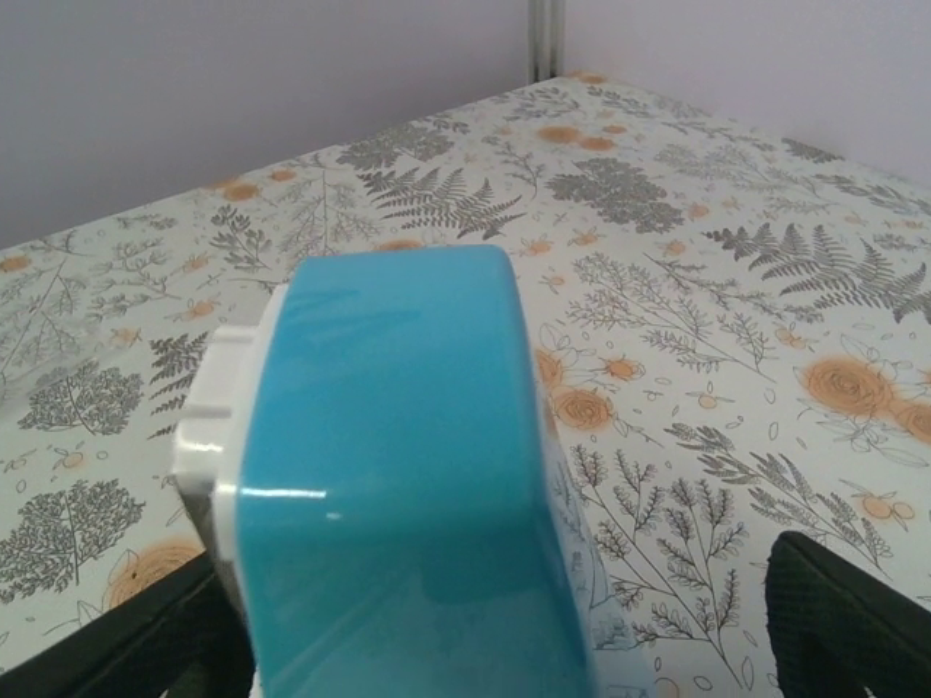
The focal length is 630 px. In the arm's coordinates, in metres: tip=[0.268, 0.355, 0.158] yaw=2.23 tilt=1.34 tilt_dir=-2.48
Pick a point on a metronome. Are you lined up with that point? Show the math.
Metronome: at (392, 466)
Spot straight below the gripper: (520, 576)
Gap right in the image ≈ -0.010 m
Gap up in the image ≈ -0.019 m, after correcting for the viewing angle (in raw pixels, the point is above the landing spot)
Image right, in the arm's axes = (cos(yaw), sin(yaw)) = (cos(2.23), sin(2.23)) = (-0.612, 0.790)
Image up, in the arm's axes = (-sin(yaw), cos(yaw)) = (-0.790, -0.612)
Move = gap right · image right + gap up · image up = -0.010 · (-0.612, 0.790) + (-0.019) · (-0.790, -0.612) = (0.021, 0.004) m
New position = tip + move = (0.268, 0.355) + (0.021, 0.004) = (0.289, 0.359) m
Length of the move = √(0.021² + 0.004²) = 0.021 m
Lined up (within 0.02 m)? 0.021 ≥ 0.02, so no
